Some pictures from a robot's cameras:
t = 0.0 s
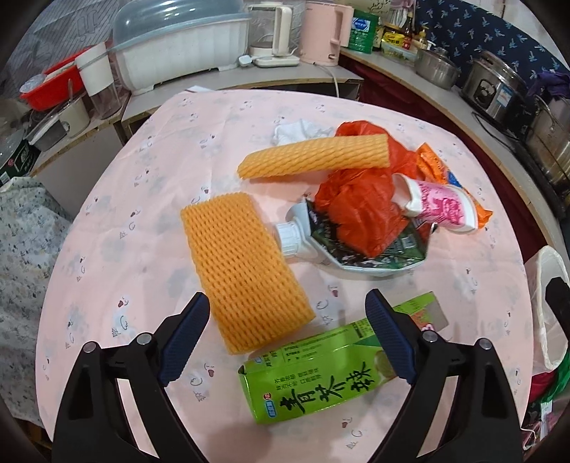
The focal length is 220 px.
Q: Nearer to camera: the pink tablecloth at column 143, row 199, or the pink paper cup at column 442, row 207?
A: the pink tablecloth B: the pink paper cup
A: B: the pink paper cup
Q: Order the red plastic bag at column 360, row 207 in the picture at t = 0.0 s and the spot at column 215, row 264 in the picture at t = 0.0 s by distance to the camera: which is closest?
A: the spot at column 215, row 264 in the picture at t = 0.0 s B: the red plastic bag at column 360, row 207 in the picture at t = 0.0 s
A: B: the red plastic bag at column 360, row 207 in the picture at t = 0.0 s
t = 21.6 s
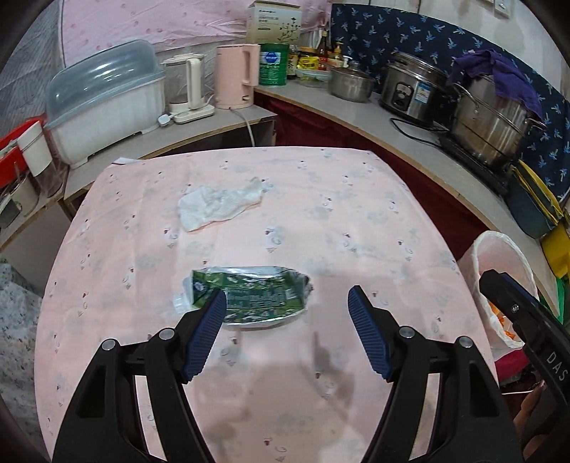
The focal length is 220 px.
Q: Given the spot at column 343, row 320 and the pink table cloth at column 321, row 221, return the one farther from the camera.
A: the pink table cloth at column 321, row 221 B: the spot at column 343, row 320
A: A: the pink table cloth at column 321, row 221
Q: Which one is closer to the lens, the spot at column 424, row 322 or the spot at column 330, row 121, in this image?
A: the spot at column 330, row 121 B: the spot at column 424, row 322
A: B: the spot at column 424, row 322
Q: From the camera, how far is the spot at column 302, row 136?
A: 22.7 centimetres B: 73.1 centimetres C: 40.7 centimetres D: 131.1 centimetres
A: B: 73.1 centimetres
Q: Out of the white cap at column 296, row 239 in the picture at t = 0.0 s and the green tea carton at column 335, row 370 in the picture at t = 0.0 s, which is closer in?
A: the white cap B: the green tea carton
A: B: the green tea carton
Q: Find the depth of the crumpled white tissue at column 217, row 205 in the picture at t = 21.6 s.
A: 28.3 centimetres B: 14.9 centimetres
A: A: 28.3 centimetres
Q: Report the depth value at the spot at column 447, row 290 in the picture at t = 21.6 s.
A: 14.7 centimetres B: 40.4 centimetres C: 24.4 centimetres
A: C: 24.4 centimetres
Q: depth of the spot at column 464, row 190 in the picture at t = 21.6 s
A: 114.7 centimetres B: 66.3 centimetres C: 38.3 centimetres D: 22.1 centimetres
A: C: 38.3 centimetres
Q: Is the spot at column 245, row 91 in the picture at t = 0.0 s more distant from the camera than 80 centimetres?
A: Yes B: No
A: B: No
